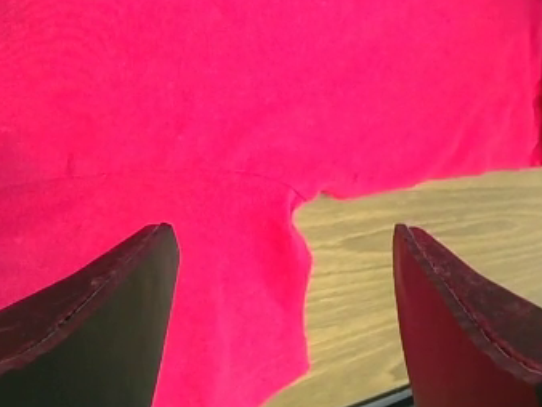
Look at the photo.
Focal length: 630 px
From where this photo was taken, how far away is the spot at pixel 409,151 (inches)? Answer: ~13.5 in.
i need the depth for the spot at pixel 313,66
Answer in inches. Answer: ~11.0 in.
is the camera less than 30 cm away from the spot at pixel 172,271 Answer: Yep.
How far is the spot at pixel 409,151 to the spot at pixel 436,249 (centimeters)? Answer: ~22.9 cm.
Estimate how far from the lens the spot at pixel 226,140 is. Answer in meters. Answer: ~0.258 m.
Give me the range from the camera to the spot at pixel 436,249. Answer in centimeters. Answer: ~12.2 cm.
